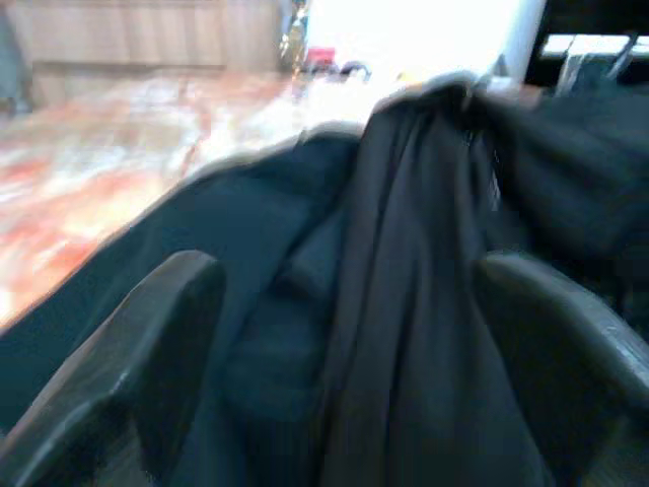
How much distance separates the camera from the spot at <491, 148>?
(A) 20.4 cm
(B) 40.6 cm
(A) 20.4 cm
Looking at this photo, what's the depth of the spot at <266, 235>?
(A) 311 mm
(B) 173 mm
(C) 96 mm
(B) 173 mm
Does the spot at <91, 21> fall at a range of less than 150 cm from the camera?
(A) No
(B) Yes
(B) Yes
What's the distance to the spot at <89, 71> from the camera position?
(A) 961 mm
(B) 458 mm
(A) 961 mm
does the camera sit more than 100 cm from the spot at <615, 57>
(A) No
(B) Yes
(A) No
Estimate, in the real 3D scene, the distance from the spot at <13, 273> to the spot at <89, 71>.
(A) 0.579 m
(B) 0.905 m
(B) 0.905 m
